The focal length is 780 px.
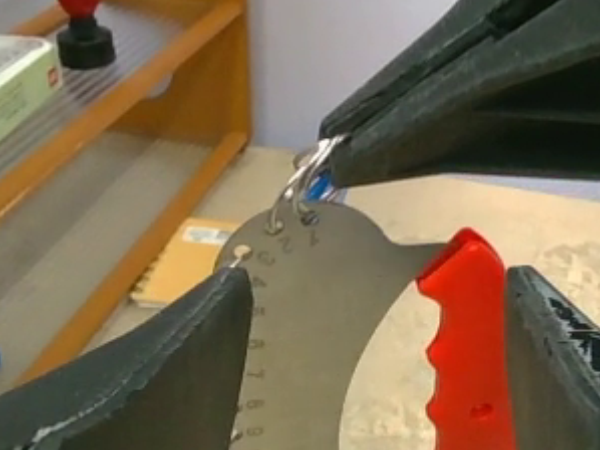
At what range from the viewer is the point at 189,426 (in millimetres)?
112

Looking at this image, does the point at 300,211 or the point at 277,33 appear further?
the point at 277,33

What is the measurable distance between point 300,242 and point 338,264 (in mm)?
12

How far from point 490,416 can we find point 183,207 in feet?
1.658

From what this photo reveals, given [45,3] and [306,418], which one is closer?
[306,418]

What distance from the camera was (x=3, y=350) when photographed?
581mm

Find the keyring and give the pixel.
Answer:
(304, 181)

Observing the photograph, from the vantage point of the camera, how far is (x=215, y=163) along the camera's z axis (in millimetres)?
748

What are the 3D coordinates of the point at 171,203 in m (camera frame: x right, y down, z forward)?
(-0.107, -0.019, 0.692)

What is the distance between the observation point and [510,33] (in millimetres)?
151

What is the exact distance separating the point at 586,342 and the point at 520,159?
9.0cm

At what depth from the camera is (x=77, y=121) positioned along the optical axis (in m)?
0.535

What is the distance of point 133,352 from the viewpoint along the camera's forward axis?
4.14 inches

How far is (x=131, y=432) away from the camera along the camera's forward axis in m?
0.090

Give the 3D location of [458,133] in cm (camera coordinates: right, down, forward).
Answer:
(3.6, -2.0, 17.1)

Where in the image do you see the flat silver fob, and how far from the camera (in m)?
(291,350), 0.197 m

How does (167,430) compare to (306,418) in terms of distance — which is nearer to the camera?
(167,430)

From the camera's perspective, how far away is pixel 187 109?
797 millimetres

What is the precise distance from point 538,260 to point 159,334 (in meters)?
0.589
